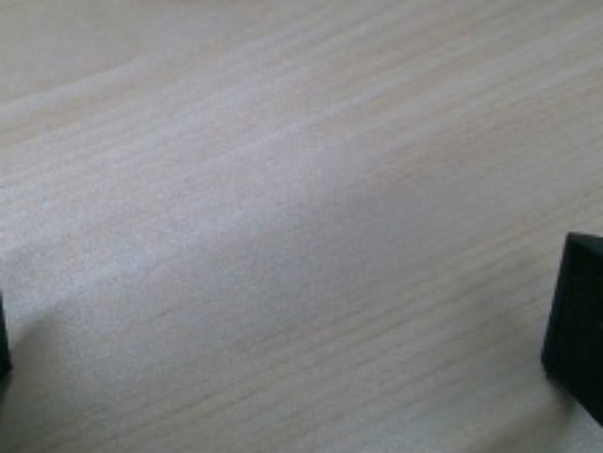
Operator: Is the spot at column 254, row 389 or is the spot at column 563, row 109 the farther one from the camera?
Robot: the spot at column 563, row 109
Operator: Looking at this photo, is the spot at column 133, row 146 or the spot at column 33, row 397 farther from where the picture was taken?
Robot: the spot at column 133, row 146
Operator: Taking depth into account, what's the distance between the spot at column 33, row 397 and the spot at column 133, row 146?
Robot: roughly 67 millimeters
